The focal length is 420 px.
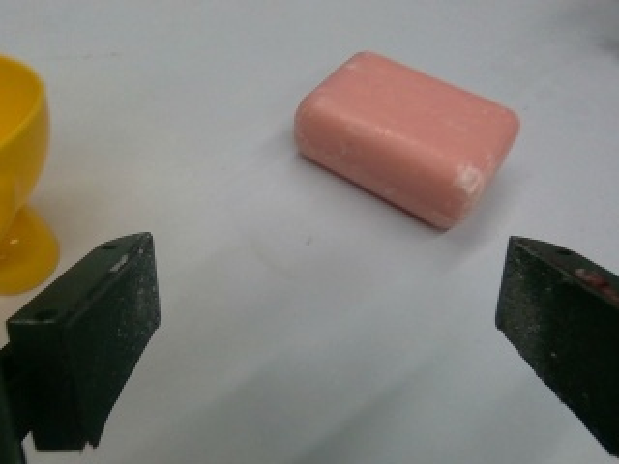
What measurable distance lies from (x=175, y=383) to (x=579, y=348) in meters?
0.104

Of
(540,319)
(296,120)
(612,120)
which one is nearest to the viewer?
(540,319)

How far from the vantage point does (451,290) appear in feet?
0.496

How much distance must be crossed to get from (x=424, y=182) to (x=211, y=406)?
102 mm

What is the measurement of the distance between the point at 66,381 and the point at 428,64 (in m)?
0.229

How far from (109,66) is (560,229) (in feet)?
0.733

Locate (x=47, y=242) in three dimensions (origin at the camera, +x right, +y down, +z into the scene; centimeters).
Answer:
(-9.1, 0.4, 14.0)

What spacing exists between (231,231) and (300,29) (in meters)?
0.147

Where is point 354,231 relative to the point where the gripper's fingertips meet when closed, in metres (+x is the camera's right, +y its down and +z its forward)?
(0.014, -0.008, 0.049)

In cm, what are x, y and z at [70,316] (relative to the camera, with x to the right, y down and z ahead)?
(-3.4, 1.2, 5.8)

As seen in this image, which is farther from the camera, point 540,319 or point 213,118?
point 213,118

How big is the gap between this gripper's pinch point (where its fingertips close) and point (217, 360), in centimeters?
4.8

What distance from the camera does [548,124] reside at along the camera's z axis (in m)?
0.208

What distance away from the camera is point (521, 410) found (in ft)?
0.423

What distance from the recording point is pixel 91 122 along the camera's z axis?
0.186 meters

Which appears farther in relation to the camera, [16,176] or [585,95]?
[585,95]

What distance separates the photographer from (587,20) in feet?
0.890

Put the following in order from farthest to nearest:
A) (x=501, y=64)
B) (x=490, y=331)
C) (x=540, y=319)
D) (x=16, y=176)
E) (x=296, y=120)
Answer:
(x=501, y=64) → (x=296, y=120) → (x=490, y=331) → (x=16, y=176) → (x=540, y=319)

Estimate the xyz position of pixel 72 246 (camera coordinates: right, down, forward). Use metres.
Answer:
(-0.086, 0.005, 0.148)

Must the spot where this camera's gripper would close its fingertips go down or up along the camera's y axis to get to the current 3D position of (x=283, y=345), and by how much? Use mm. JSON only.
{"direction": "down", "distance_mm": 29}

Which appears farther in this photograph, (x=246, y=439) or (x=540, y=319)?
(x=246, y=439)

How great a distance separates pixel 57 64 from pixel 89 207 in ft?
0.337

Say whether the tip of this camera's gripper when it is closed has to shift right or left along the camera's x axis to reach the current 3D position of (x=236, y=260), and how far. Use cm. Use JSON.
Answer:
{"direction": "left", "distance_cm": 3.0}

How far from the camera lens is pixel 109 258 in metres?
0.075

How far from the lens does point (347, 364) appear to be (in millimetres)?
133

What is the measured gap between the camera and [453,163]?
0.484 ft

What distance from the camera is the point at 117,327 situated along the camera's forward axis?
0.071m
